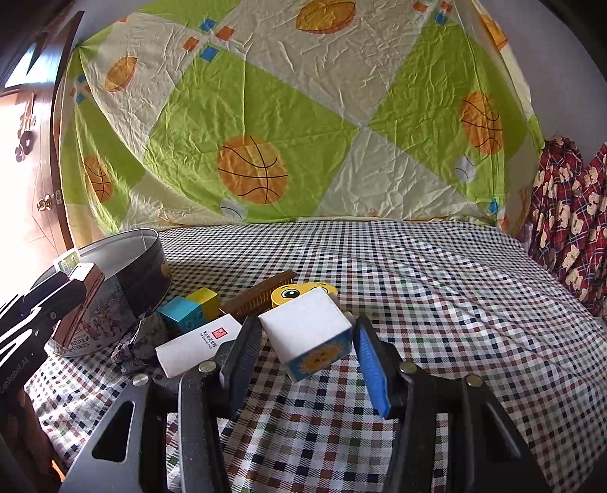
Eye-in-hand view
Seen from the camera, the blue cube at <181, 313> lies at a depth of 18.9 centimeters.
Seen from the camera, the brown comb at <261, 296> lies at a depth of 23.4 centimeters.
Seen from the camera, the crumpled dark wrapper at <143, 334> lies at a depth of 15.4 centimeters.
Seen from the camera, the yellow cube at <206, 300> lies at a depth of 22.1 centimeters.
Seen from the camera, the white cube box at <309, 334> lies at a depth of 10.4 centimeters.
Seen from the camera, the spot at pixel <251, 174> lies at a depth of 48.0 centimeters.
